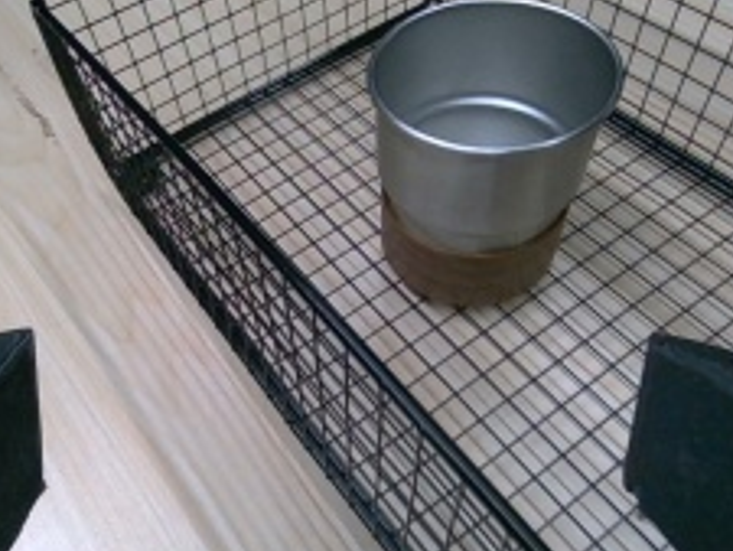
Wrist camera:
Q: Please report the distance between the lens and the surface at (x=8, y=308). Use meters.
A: 0.298 m
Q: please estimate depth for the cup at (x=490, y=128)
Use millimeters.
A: 296 mm
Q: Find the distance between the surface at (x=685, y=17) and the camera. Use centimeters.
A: 39.4 cm
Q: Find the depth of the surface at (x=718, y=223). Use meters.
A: 0.313 m
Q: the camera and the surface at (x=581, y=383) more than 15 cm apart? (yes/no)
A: yes
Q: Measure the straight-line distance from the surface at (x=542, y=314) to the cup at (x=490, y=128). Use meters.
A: 0.077 m
